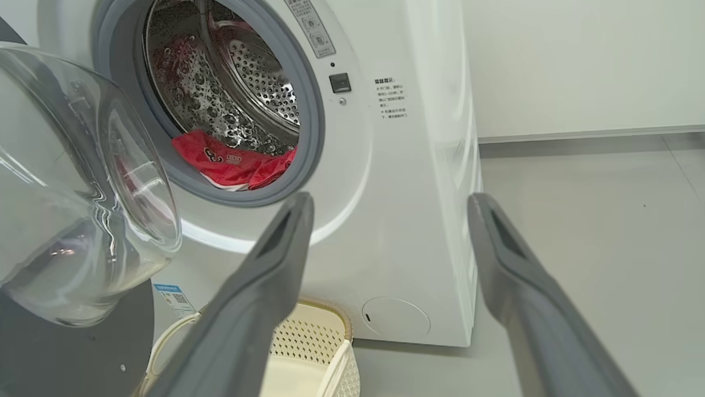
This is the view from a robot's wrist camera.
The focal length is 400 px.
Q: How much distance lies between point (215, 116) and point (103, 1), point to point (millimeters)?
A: 257
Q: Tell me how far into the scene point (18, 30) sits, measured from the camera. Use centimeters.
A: 48.3
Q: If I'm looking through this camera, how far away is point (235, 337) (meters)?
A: 0.071
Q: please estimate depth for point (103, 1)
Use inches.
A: 17.5
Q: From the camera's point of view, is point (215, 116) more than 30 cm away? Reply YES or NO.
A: YES
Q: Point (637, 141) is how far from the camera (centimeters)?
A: 91.2
